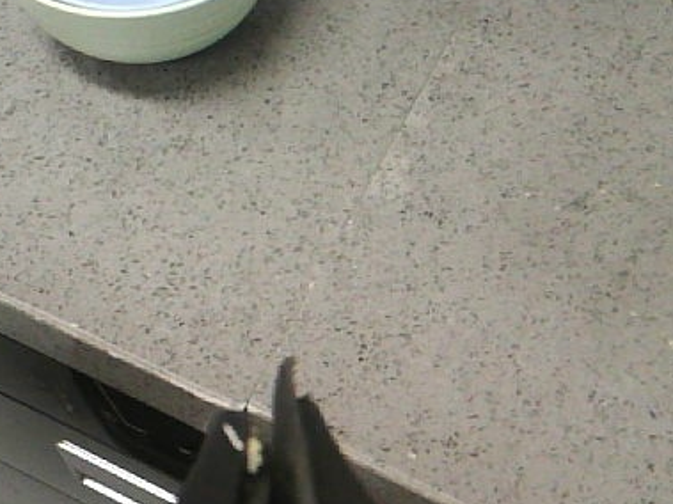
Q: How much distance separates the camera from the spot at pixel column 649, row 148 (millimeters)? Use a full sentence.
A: The camera is separated from the spot at pixel column 649, row 148 by 396 mm.
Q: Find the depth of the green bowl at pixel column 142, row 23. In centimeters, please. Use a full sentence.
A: The z-distance from the camera to the green bowl at pixel column 142, row 23 is 35.3 cm.
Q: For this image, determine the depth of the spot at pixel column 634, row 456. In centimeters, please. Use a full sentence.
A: The spot at pixel column 634, row 456 lies at roughly 31.9 cm from the camera.
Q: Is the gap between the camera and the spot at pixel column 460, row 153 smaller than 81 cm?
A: Yes
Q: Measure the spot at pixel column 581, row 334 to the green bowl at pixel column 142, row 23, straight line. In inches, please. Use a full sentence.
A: The spot at pixel column 581, row 334 and the green bowl at pixel column 142, row 23 are 8.4 in apart.
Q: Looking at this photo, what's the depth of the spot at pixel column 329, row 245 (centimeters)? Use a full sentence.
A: The spot at pixel column 329, row 245 is at a depth of 35.9 cm.
